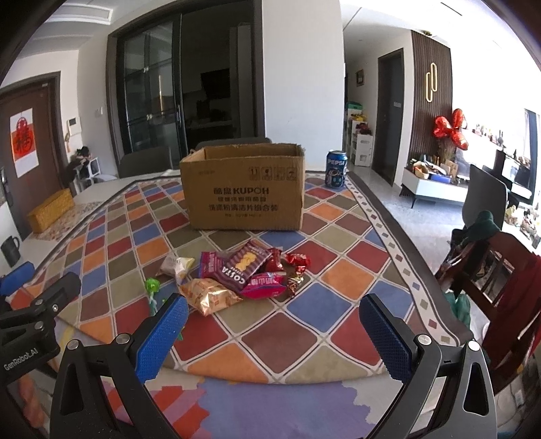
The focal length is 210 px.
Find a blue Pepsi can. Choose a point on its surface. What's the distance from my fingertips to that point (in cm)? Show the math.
Where the fingertips would meet: pixel (275, 290), depth ~ 12.9 cm
Blue Pepsi can: pixel (335, 169), depth ~ 56.3 cm
Forward = object depth - fingertip depth = 56.3 - 12.9 = 43.4 cm
Right of the fingertips ~ 17.8 cm
Down from the fingertips ~ -21.9 cm
Distance = sqrt(forward**2 + right**2 + down**2) = sqrt(43.4**2 + 17.8**2 + (-21.9)**2) = 51.8 cm
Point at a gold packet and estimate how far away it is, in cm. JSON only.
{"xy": [211, 299], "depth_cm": 23.6}
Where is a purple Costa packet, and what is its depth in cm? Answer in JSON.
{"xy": [247, 267], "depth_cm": 28.8}
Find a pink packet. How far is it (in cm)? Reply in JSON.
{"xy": [265, 285], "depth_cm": 24.7}
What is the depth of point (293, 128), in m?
1.401
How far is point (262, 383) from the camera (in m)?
0.173
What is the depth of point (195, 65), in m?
1.501
